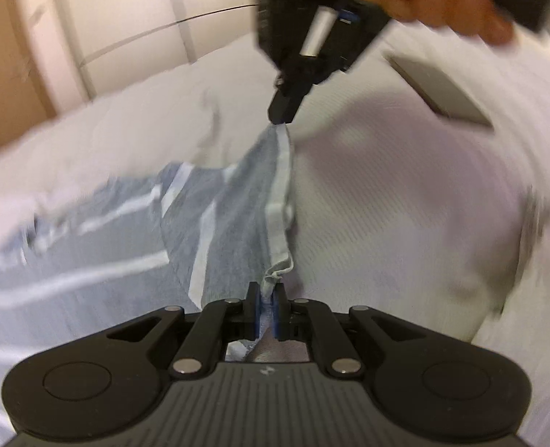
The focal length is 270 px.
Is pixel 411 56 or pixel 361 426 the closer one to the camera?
pixel 361 426

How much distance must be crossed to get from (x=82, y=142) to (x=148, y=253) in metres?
0.46

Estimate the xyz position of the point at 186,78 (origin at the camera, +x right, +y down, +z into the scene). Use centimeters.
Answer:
(-23.7, -39.6, 63.6)

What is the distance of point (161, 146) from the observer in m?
0.35

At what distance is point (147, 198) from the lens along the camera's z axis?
252mm

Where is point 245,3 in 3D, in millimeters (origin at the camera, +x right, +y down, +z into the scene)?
(-187, -1474, 1371)

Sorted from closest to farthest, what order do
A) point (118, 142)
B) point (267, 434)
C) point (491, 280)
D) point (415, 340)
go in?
point (267, 434) < point (415, 340) < point (491, 280) < point (118, 142)

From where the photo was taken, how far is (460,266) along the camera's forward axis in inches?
5.78

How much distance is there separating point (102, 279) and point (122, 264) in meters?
0.03

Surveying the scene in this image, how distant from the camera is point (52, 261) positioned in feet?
0.75

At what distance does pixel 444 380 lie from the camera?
48mm

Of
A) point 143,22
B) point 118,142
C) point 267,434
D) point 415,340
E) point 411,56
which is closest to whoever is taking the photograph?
point 267,434

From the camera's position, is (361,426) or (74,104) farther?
(74,104)

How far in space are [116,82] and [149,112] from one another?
147.0cm

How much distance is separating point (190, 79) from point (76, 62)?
1478 mm

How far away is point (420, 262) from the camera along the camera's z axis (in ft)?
0.51

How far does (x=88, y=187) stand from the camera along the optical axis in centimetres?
32.2

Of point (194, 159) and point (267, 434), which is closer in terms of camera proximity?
point (267, 434)

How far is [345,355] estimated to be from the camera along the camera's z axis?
65mm

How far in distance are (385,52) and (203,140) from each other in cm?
27.6

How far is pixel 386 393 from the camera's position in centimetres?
4.9

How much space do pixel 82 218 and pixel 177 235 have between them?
0.15 meters

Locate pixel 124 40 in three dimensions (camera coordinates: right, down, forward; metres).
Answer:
(-0.984, -1.213, 1.286)
